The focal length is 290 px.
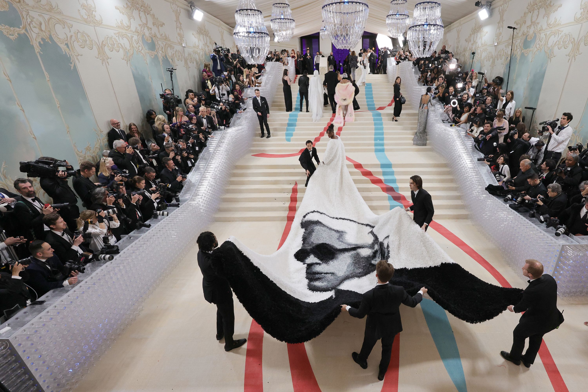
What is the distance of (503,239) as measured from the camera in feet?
13.7

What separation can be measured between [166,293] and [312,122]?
20.7 feet

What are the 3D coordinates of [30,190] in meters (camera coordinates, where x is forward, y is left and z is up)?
(3.41, 3.06, 0.06)

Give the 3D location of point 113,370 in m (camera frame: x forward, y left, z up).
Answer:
(2.71, 1.66, -1.61)

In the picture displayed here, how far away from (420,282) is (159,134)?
5.49m

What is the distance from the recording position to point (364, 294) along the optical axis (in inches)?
91.4

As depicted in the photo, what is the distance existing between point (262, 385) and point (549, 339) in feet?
9.19

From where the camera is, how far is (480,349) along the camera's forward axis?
2.78 metres

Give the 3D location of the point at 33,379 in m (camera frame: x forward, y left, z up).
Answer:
(2.26, 2.01, -1.42)

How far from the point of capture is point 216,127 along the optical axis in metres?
7.19

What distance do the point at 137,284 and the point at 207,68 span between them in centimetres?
915

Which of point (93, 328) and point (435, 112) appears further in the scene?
point (435, 112)

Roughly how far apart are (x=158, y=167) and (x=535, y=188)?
6143 millimetres

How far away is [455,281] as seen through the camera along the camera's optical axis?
115 inches

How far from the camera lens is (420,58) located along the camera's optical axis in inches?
400

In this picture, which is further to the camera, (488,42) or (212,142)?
(488,42)

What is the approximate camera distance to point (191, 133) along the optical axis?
6184 millimetres

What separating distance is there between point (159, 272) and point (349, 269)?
8.03 ft

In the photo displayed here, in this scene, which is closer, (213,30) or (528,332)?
(528,332)

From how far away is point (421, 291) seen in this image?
8.52 feet

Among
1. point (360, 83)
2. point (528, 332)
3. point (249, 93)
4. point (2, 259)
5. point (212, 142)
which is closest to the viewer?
point (528, 332)

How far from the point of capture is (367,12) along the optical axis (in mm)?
4078

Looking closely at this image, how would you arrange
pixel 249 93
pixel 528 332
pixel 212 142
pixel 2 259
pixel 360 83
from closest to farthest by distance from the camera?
pixel 528 332 < pixel 2 259 < pixel 212 142 < pixel 249 93 < pixel 360 83
